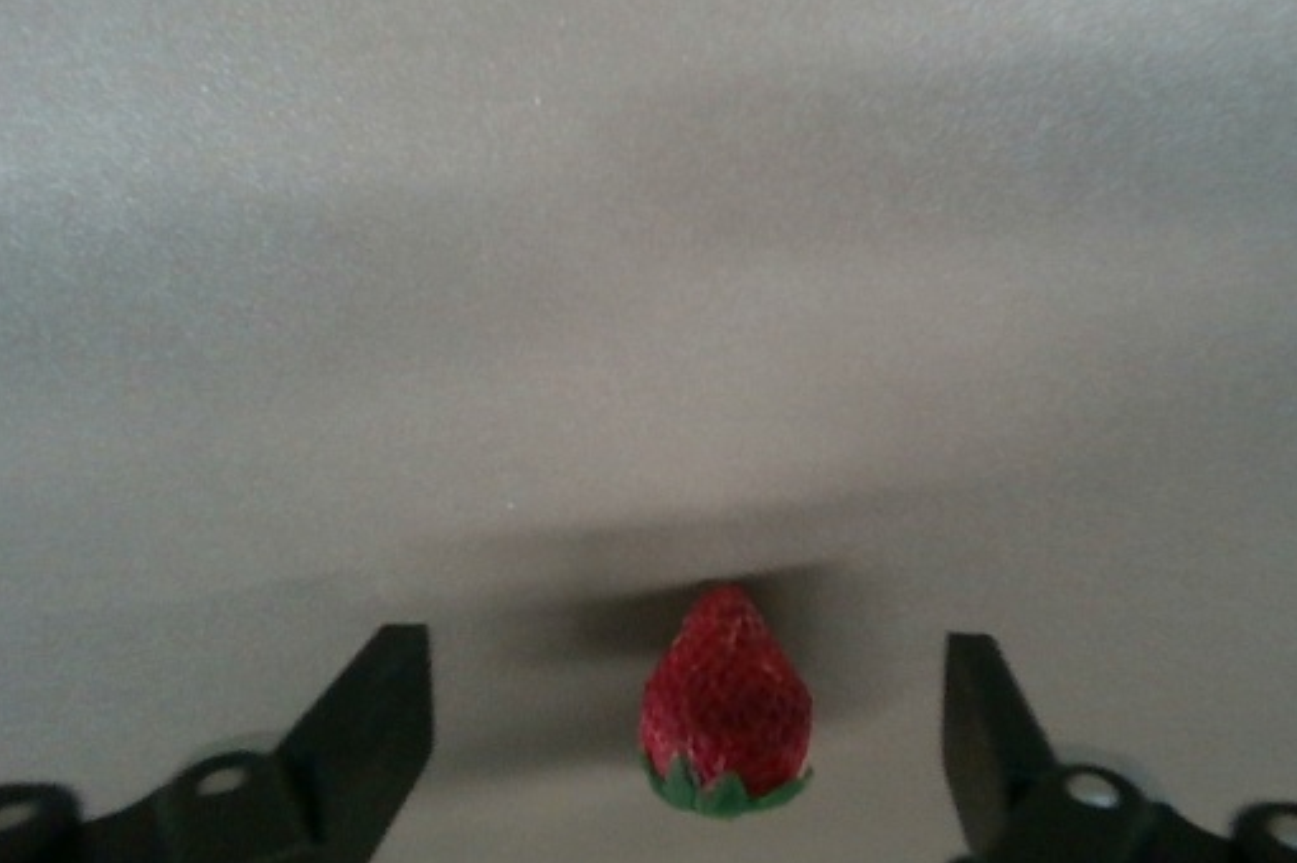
Could you tell me whether the small red strawberry would fit into a gap 6 centimeters wide? (yes/no)

Yes

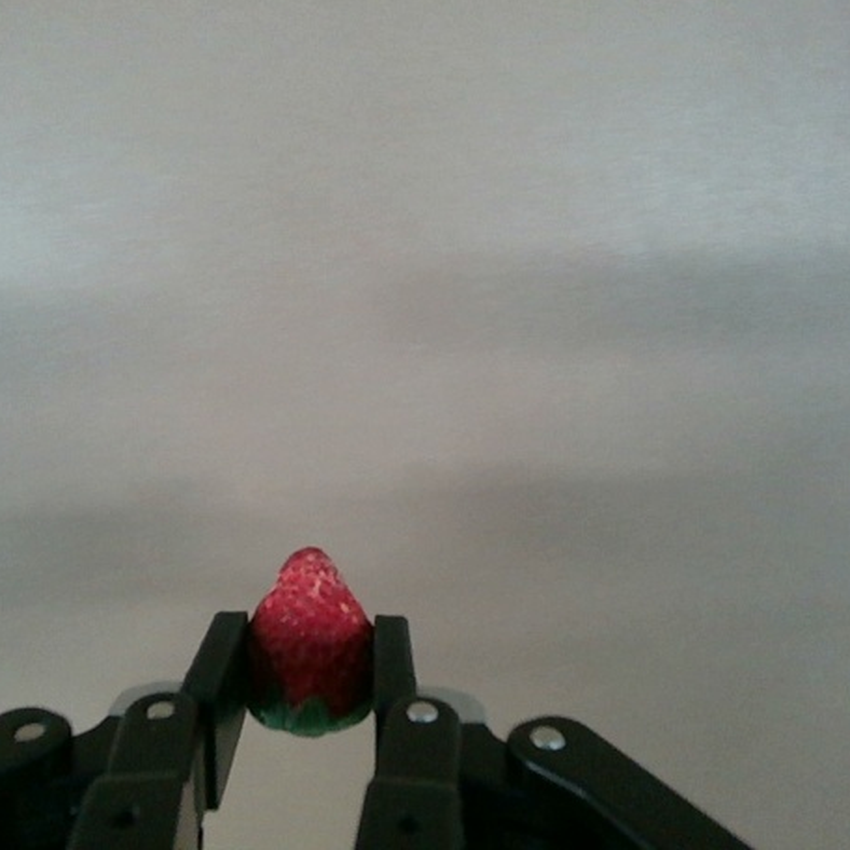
Could you tell me whether the strawberry would fit into a gap 6 centimeters wide? (yes/no)

Yes

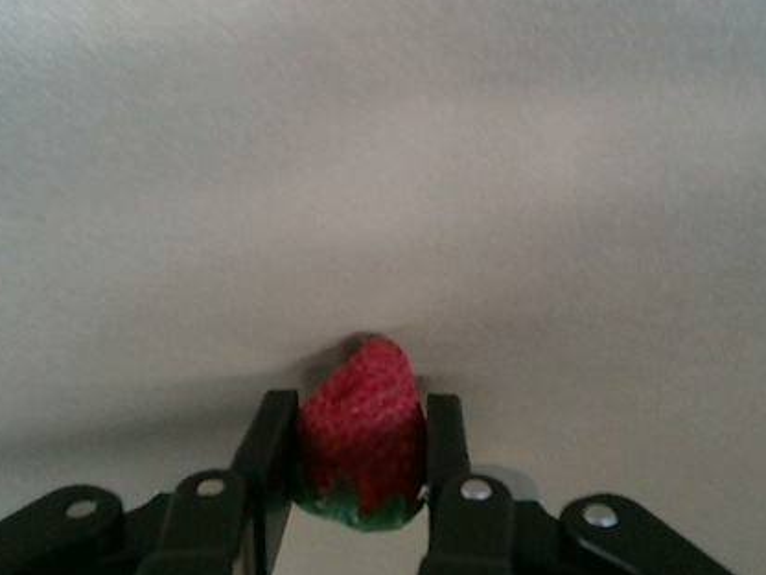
Could you tell me whether the red strawberry would fit into a gap 4.4 centimeters wide? (yes/no)

Yes

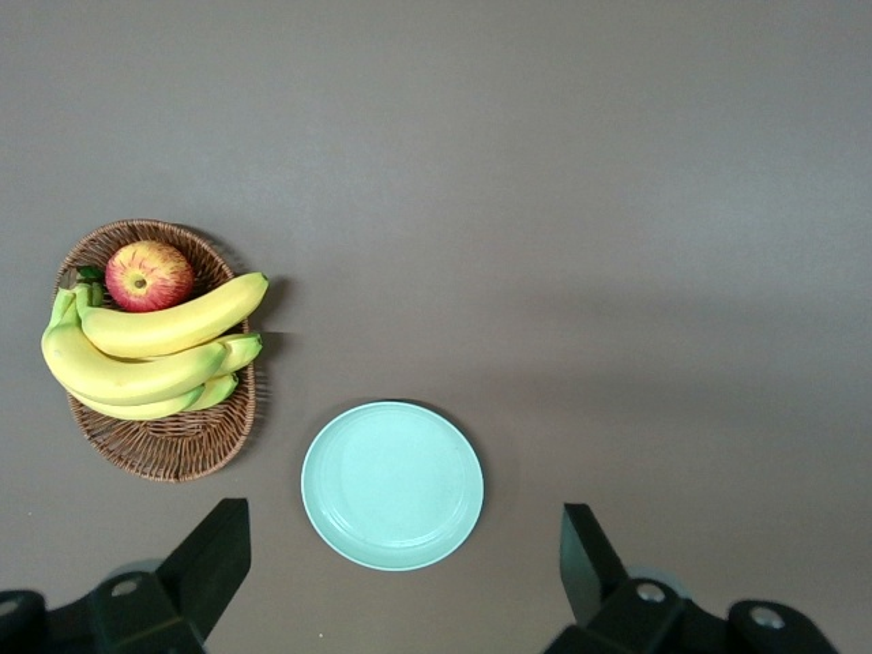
Could you tell me whether the plate would fit into a gap 8 centimeters wide? (yes/no)

No

